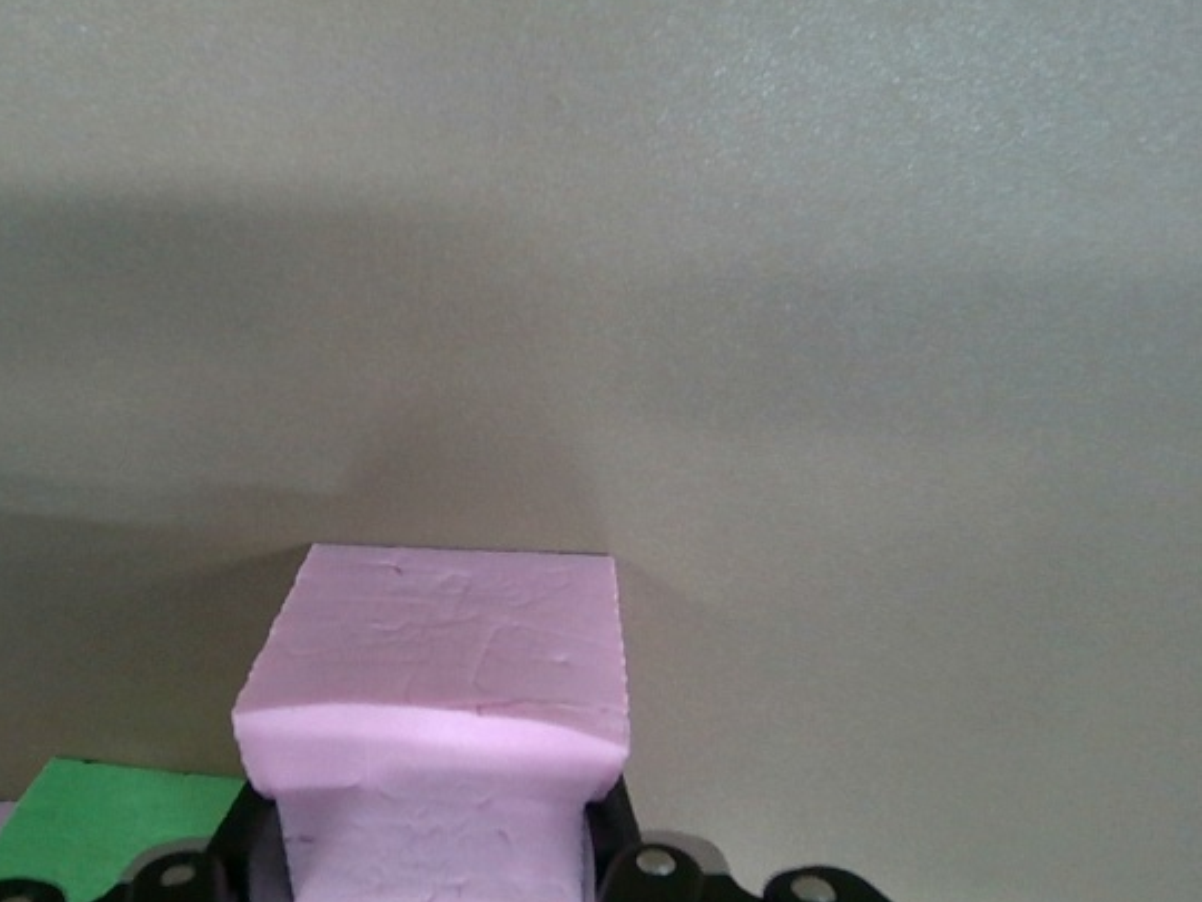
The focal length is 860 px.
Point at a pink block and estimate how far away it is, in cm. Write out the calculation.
Location: (432, 709)
Edge pixels: (248, 770), (610, 783)
Apparent span = sqrt((610 - 248)^2 + (783 - 770)^2) = 362 px
Actual span: about 5.5 cm
Depth = focal length * actual span / apparent span = 860 * 5.5 / 362 = 13.1 cm
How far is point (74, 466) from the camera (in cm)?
17.7
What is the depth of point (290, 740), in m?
0.128
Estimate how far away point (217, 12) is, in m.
0.149
